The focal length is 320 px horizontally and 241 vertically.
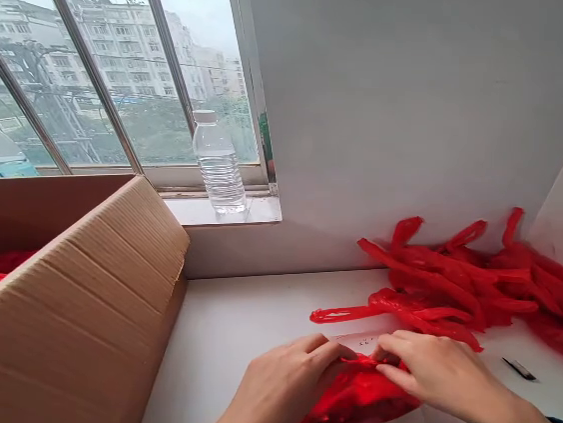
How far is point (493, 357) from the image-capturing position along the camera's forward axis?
1.240ft

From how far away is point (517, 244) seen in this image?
0.515 metres

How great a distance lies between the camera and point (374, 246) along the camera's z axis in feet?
1.795

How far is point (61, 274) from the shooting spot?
0.296 m

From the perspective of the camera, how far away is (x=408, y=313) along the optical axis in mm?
406

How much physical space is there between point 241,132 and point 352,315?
56.5 centimetres

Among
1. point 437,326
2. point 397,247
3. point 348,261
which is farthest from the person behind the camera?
point 348,261

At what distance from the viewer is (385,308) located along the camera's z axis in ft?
1.449

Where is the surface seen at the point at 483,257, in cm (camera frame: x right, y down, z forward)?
(42.4, 12.5, 58.4)

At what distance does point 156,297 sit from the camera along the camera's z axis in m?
0.392

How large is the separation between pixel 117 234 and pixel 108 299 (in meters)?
0.100

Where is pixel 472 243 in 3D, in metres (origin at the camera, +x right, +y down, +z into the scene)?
(0.409, 0.086, 0.604)

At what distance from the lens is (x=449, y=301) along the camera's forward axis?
47.7cm

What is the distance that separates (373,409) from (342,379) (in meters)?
0.072

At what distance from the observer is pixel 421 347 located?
0.846 feet

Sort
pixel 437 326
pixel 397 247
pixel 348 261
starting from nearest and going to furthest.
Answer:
pixel 437 326, pixel 397 247, pixel 348 261

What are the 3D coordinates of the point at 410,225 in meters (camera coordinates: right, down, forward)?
(0.252, 0.034, 0.580)

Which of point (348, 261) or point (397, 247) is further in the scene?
point (348, 261)

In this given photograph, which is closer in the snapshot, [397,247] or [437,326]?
[437,326]

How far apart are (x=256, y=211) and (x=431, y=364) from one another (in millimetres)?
492

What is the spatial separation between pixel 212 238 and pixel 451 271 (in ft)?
1.483

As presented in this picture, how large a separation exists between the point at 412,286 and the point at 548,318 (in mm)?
223
